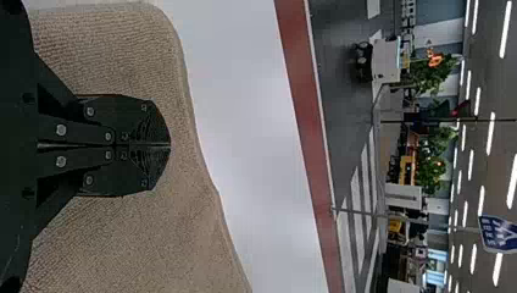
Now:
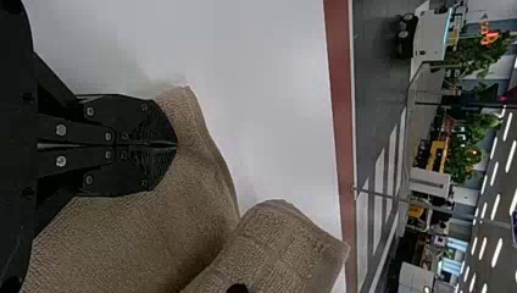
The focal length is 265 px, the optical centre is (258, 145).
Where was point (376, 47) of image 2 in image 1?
[338, 73]
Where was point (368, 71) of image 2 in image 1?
[334, 95]
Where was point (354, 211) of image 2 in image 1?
[335, 232]
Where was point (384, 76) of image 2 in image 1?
[349, 99]
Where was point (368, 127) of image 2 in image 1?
[340, 148]
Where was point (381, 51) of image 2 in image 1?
[343, 77]
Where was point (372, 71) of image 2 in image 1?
[337, 95]
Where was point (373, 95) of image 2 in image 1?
[341, 118]
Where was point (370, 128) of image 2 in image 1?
[341, 149]
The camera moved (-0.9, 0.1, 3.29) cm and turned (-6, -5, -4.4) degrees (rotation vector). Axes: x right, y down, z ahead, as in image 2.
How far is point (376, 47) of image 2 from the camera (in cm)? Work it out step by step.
Match in image 1: (338, 73)
Lens distortion: small
Without the rotation = (338, 73) rotated by (6, 5, 4.4) degrees = (374, 47)
Disparity in x = 374 - 376 = -2 px, too small to triangulate
Estimated depth ≈ 313.8 cm
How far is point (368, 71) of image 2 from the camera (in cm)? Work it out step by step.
Match in image 1: (334, 95)
Lens distortion: small
Without the rotation = (334, 95) rotated by (6, 5, 4.4) degrees = (367, 71)
Disparity in x = 367 - 368 = -1 px, too small to triangulate
Estimated depth ≈ 306.0 cm
